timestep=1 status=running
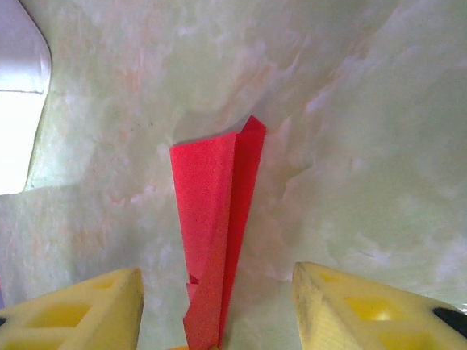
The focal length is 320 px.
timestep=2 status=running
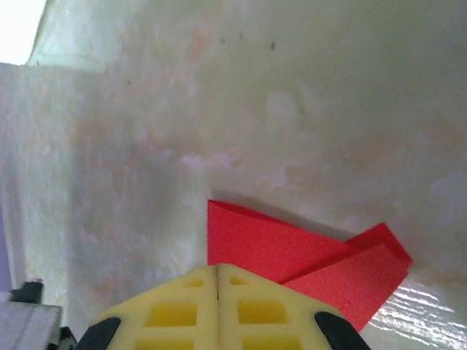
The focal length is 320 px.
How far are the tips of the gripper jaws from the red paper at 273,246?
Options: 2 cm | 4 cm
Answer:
4 cm
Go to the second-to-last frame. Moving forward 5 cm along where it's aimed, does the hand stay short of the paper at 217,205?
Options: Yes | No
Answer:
Yes
